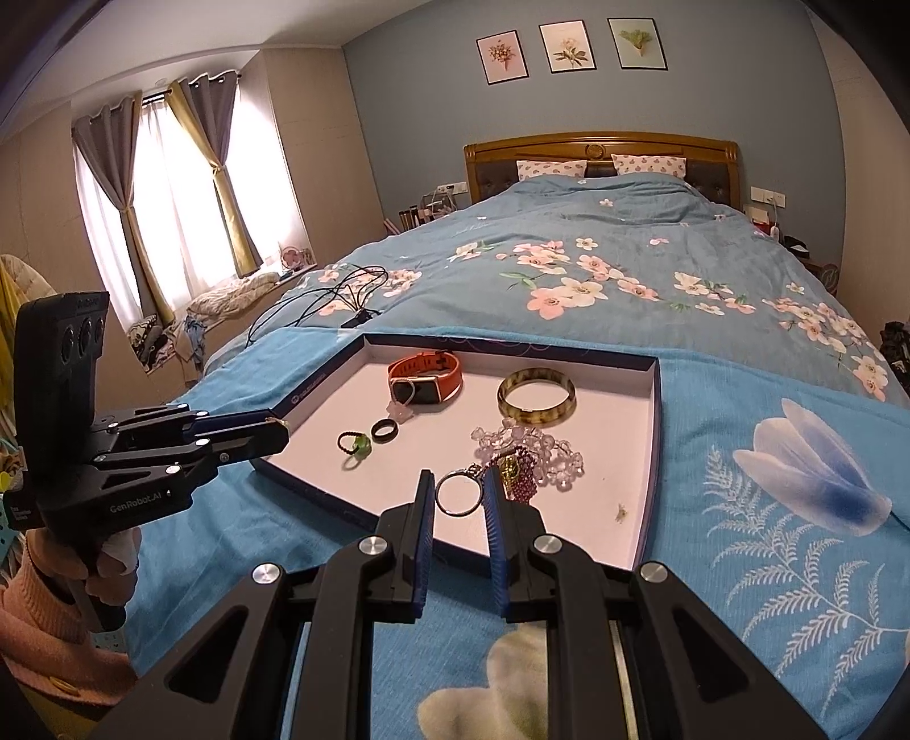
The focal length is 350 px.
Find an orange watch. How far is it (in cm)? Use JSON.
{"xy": [412, 383], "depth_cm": 28.4}
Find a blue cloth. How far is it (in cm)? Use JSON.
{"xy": [244, 520], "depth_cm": 22.2}
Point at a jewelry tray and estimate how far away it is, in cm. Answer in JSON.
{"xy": [614, 425], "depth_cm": 23.4}
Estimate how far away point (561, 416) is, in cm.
25.2
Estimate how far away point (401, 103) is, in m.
1.976
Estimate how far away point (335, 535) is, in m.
0.204
